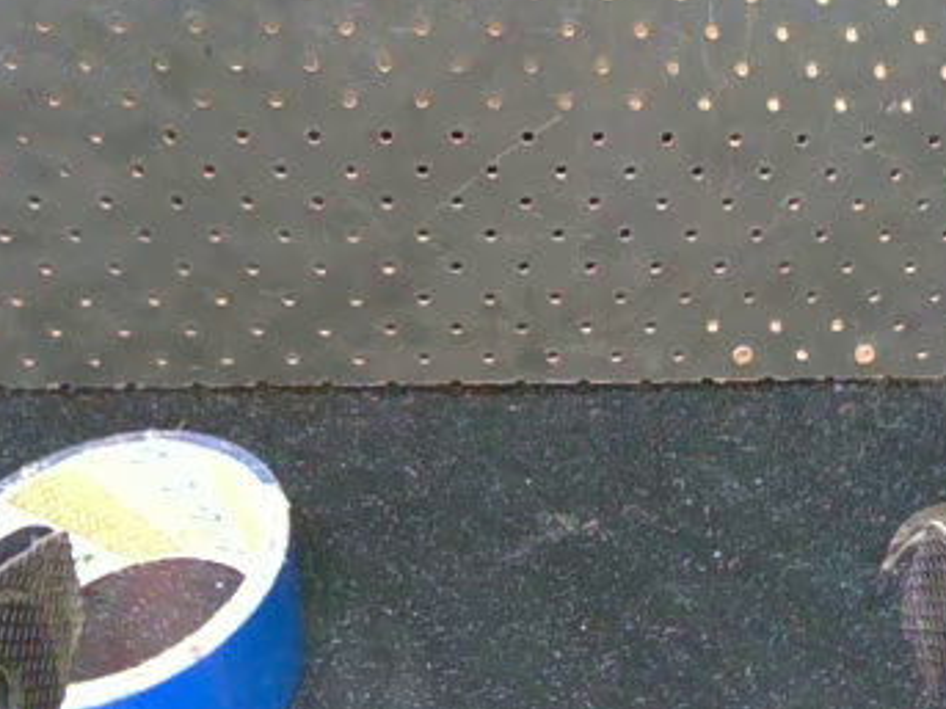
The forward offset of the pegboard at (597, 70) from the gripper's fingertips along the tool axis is 241 mm.
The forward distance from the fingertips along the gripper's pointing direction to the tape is 130 mm.
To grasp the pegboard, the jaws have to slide right.
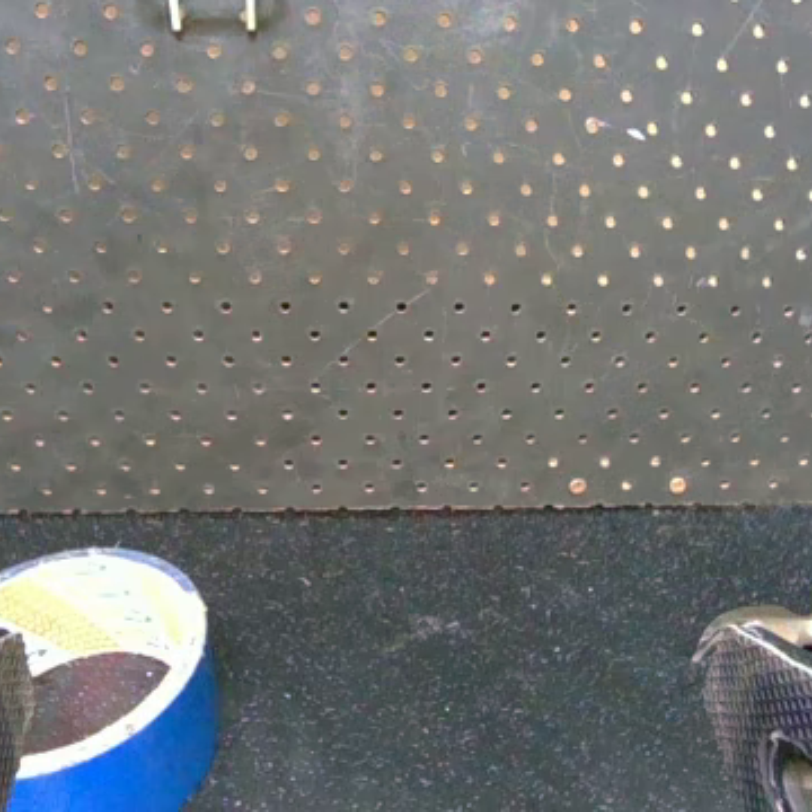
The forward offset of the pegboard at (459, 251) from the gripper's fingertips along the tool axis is 240 mm.
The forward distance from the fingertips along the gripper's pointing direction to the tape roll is 131 mm.
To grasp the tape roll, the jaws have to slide left.
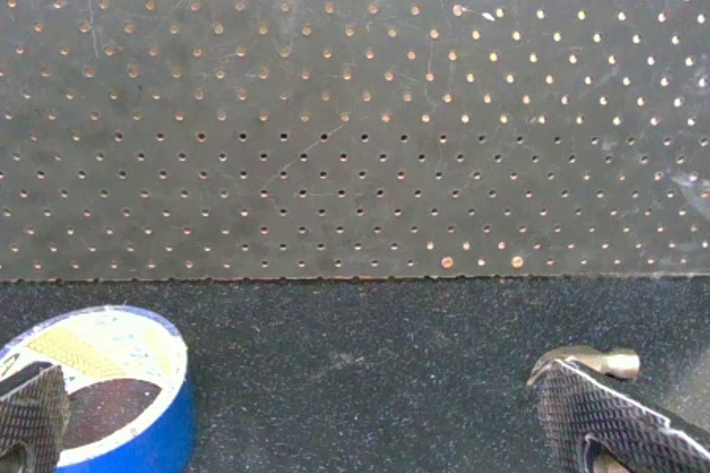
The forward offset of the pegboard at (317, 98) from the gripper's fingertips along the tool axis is 238 mm.
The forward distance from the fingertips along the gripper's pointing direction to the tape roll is 130 mm.
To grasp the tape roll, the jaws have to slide left.
